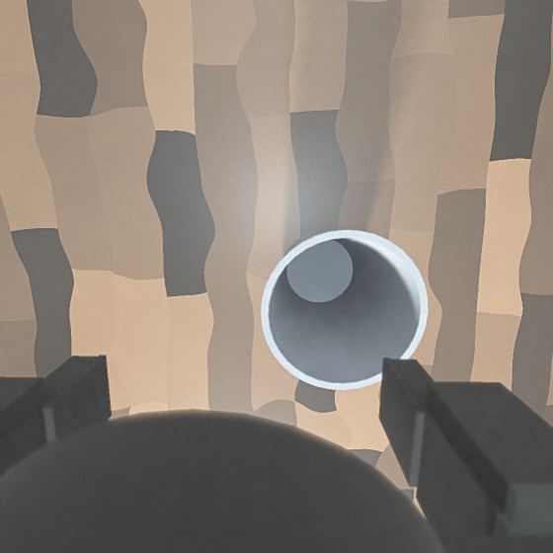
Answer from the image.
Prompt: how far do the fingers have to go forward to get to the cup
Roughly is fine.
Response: About 0.11 meters.

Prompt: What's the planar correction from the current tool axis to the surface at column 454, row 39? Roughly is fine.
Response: 0.11 meters to the right / 0.15 meters up.

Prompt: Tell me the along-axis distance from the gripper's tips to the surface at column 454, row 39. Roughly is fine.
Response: About 0.13 meters.

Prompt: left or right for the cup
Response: Right.

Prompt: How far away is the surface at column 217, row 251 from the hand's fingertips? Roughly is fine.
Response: About 0.14 meters.

